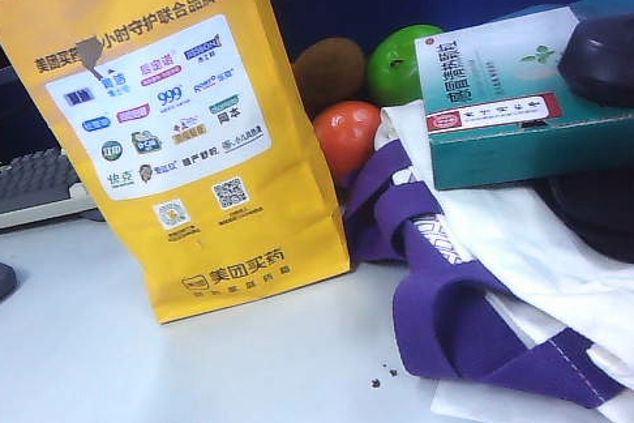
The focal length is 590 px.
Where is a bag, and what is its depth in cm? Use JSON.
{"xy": [125, 8], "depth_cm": 32.5}
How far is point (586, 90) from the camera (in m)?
0.319
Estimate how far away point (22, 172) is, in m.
0.768
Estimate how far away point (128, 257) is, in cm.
56.8
